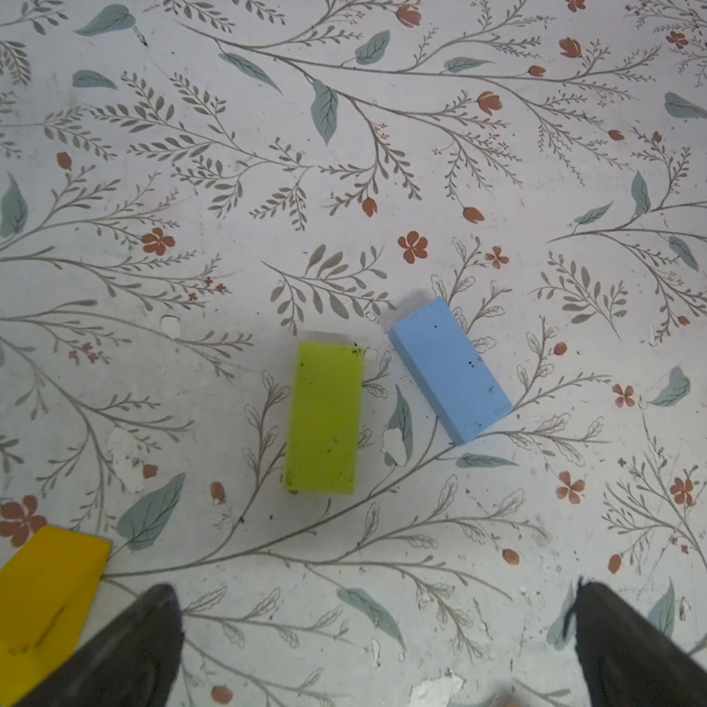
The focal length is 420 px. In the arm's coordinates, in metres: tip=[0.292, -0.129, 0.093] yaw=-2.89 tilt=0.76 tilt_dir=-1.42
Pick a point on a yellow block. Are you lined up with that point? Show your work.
Yellow block: at (13, 633)
Going straight down, the gripper lands at: (358, 558)
Error right in the image: about -0.115 m
Error up in the image: about -0.017 m
Image right, in the arm's axes = (cos(yaw), sin(yaw)) = (cos(-2.89), sin(-2.89)) = (-0.969, -0.249)
Image up, in the arm's axes = (-sin(yaw), cos(yaw)) = (0.249, -0.969)
Move = error right * image right + error up * image up = -0.115 * (-0.969, -0.249) + (-0.017) * (0.249, -0.969) = (0.107, 0.045) m
New position = tip + move = (0.292, -0.129) + (0.107, 0.045) = (0.399, -0.084) m
Length of the move = sqrt(0.107^2 + 0.045^2) = 0.116 m
Lined up (within 0.02 m)? 0.116 >= 0.02, so no
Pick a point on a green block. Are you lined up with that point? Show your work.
Green block: at (324, 418)
Going straight down, the gripper lands at: (358, 558)
Error right in the image: about -0.016 m
Error up in the image: about 0.054 m
Image right, in the arm's axes = (cos(yaw), sin(yaw)) = (cos(-2.89), sin(-2.89)) = (-0.969, -0.249)
Image up, in the arm's axes = (-sin(yaw), cos(yaw)) = (0.249, -0.969)
Move = error right * image right + error up * image up = -0.016 * (-0.969, -0.249) + 0.054 * (0.249, -0.969) = (0.029, -0.048) m
New position = tip + move = (0.292, -0.129) + (0.029, -0.048) = (0.321, -0.177) m
Length of the move = sqrt(0.029^2 + (-0.048)^2) = 0.056 m
Lined up (within 0.02 m)? 0.056 >= 0.02, so no
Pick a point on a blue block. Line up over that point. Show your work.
Blue block: at (448, 369)
Going straight down, the gripper lands at: (358, 558)
Error right in the image: about 0.039 m
Error up in the image: about 0.076 m
Image right, in the arm's axes = (cos(yaw), sin(yaw)) = (cos(-2.89), sin(-2.89)) = (-0.969, -0.249)
Image up, in the arm's axes = (-sin(yaw), cos(yaw)) = (0.249, -0.969)
Move = error right * image right + error up * image up = 0.039 * (-0.969, -0.249) + 0.076 * (0.249, -0.969) = (-0.019, -0.083) m
New position = tip + move = (0.292, -0.129) + (-0.019, -0.083) = (0.273, -0.212) m
Length of the move = sqrt((-0.019)^2 + (-0.083)^2) = 0.085 m
Lined up to begin with (within 0.02 m)? 0.085 >= 0.02, so no
